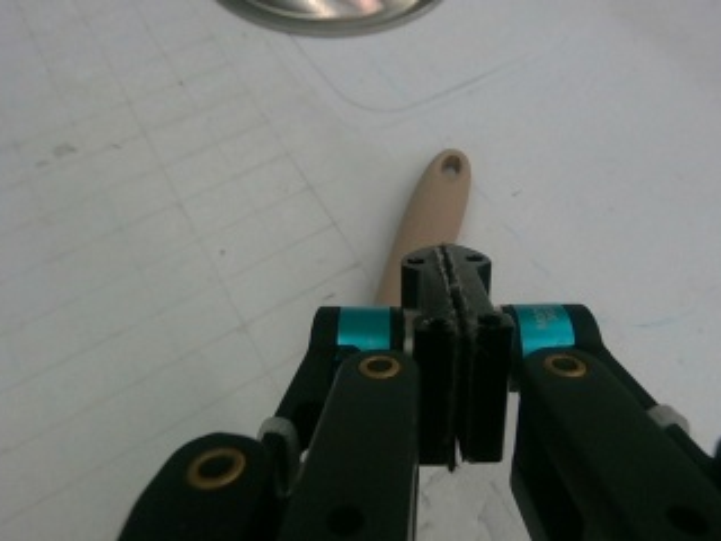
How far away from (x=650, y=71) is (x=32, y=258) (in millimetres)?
282

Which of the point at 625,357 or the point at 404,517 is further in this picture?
the point at 625,357

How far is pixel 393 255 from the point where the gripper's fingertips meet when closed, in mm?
72

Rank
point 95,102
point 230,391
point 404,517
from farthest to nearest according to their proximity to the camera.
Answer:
point 95,102 → point 230,391 → point 404,517

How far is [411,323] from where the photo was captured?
0.082 m

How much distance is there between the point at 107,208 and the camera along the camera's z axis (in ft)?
0.644

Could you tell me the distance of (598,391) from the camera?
0.206 feet

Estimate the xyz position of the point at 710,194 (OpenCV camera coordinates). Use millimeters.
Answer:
(151, -33, 201)

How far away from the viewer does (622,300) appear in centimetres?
18.1

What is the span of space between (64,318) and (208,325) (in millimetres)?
50

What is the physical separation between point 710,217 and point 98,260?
0.246 meters

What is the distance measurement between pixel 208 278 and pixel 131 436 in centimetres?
5.8

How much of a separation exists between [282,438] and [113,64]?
222 millimetres

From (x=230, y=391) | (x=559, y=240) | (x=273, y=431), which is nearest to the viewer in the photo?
(x=273, y=431)

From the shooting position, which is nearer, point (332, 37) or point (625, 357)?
point (625, 357)

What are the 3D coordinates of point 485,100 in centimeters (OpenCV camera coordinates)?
(5.8, -7.8, 22.1)

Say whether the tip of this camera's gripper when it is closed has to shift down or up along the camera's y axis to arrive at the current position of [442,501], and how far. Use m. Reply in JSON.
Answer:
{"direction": "down", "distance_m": 0.067}

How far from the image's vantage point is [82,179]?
202 mm

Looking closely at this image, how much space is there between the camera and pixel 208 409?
16.6 centimetres

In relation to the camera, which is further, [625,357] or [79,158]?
[79,158]

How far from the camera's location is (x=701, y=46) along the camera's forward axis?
23.7 cm

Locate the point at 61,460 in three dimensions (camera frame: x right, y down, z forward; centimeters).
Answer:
(-9.4, 6.0, 15.9)

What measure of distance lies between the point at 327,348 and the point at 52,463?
129mm

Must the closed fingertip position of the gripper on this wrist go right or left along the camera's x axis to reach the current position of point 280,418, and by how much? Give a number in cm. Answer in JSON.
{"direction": "left", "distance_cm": 2.7}

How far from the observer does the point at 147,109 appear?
0.710 ft

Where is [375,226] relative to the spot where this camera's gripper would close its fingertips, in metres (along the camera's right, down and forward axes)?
(-0.009, -0.024, 0.082)

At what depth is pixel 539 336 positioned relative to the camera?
0.255ft
